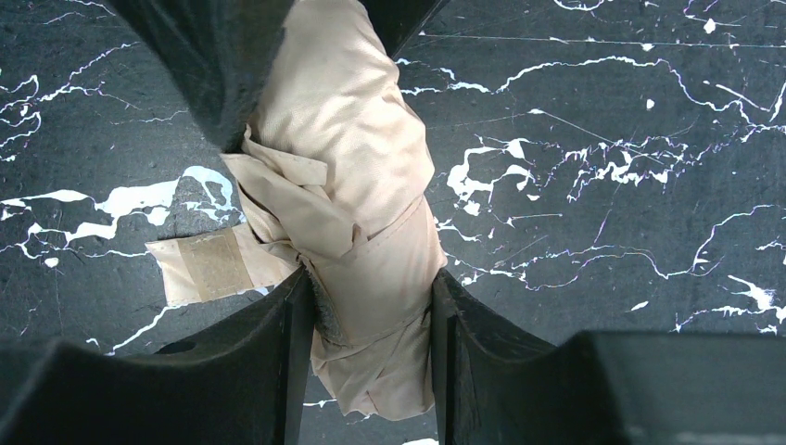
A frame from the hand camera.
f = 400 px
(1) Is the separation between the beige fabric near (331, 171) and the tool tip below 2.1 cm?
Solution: No.
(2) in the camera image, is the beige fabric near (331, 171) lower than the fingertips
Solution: No.
